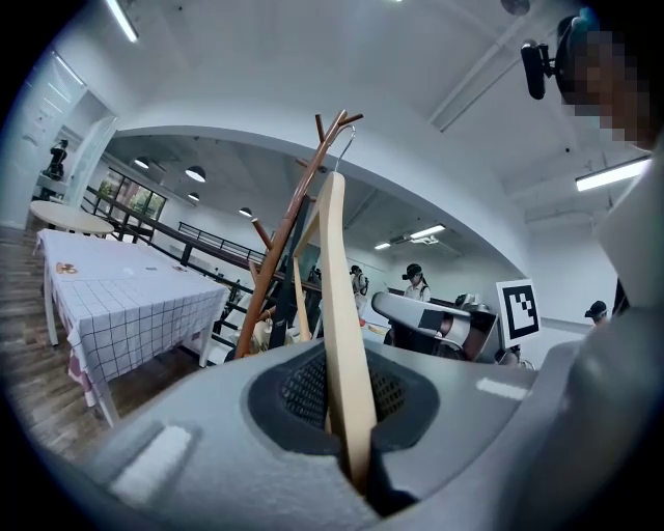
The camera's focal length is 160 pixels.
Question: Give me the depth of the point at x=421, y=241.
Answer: Roughly 379.2 cm.

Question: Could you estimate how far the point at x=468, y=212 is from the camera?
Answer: 147.3 cm.

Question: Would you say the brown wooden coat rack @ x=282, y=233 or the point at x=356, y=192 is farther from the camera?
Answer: The point at x=356, y=192 is further away.

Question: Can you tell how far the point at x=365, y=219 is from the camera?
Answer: It's roughly 492.4 cm from the lens.

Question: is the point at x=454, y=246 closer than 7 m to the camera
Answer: yes

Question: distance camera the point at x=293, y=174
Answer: I'd estimate 389.2 cm.

